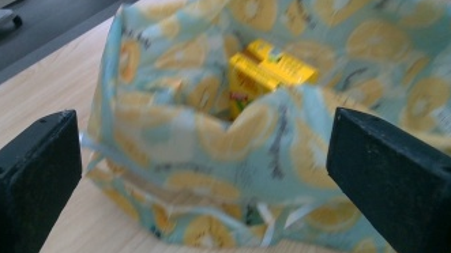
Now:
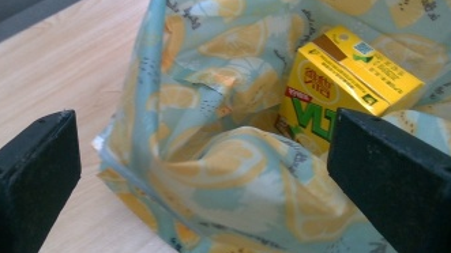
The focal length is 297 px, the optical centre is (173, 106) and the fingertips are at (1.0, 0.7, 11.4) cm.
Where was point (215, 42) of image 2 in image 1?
[167, 59]
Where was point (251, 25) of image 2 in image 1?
[191, 43]
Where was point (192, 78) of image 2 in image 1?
[149, 85]
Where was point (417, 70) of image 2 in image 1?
[316, 64]
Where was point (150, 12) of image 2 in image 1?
[109, 37]
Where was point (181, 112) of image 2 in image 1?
[142, 109]
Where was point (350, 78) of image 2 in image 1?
[267, 74]
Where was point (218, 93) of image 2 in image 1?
[169, 93]
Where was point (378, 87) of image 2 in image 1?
[286, 77]
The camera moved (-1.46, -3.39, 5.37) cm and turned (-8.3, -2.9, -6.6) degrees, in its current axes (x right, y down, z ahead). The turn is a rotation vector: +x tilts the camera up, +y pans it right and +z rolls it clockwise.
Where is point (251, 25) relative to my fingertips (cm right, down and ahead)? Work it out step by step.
In image 1: (191, 43)
Lens distortion: small
Without the rotation = (191, 43) rotated by (8.3, 2.9, 6.6) degrees = (217, -1)
Shift in x = 217 - 251 = -34 px
Pixels from centre = 217 - 173 = 44 px
Depth = (focal length * move right - pixels from centre * move ahead) / shift = (297 * (-1.46) - 44 * 5.37) / (-34) = (-433.62 - 236.28) / (-34) = -669.9 / (-34) = 19.7 cm
Right of the camera = (x - centre x) * depth / focal length = (251 - 173) * 19.7 / 297 = 5.2 cm
Down from the camera = (y - centre y) * depth / focal length = (25 - 106) * 19.7 / 297 = -5.4 cm
From the fingertips = (right, down, depth) - fingertips = (5.2, -5.4, 19.7) - (1.0, 0.7, 11.4) = (4.2, -6.1, 8.3) cm
Would closing now pinch that exact spot? no
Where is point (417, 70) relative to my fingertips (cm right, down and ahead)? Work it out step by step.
In image 1: (316, 64)
Lens distortion: small
Without the rotation = (316, 64) rotated by (8.3, 2.9, 6.6) degrees = (346, 36)
Shift in x = 346 - 417 = -71 px
Pixels from centre = 346 - 173 = 173 px
Depth = (focal length * move right - pixels from centre * move ahead) / shift = (297 * (-1.46) - 173 * 5.37) / (-71) = (-433.62 - 929.01) / (-71) = -1362.63 / (-71) = 19.2 cm
Right of the camera ~ 16.0 cm
Down from the camera ~ -2.4 cm
From the fingertips = (right, down, depth) - fingertips = (16.0, -2.4, 19.2) - (1.0, 0.7, 11.4) = (15.0, -3.1, 7.8) cm
Would closing now pinch that exact spot? no
